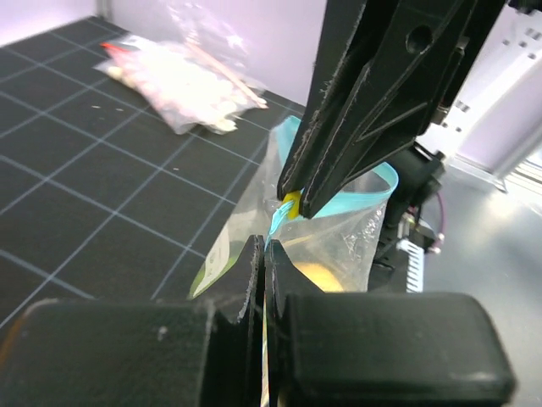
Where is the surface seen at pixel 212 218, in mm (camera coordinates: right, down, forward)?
(-83, 18, 471)

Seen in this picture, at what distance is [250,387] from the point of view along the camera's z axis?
0.227ft

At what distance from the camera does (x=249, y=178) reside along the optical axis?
546 millimetres

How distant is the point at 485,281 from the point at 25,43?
3.044 ft

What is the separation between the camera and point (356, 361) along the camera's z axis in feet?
0.10

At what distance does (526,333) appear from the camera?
46.9 cm

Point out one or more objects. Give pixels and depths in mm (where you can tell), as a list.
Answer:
- zipper (373, 192)
- yellow slider (292, 204): 149 mm

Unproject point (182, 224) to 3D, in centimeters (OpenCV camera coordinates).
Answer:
(-12.1, 2.6, 45.2)

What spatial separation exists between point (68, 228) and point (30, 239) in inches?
1.55

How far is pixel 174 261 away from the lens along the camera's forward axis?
0.41 m

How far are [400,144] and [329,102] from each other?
53 millimetres

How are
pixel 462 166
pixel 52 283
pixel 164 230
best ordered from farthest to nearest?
pixel 462 166, pixel 164 230, pixel 52 283

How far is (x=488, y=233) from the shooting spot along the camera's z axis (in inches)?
23.56

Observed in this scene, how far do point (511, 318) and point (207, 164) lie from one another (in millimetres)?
515

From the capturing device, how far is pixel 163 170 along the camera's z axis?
50.7 centimetres

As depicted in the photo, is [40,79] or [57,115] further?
[40,79]

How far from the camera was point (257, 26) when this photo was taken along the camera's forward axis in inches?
28.04

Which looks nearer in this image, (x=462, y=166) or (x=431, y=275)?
(x=431, y=275)
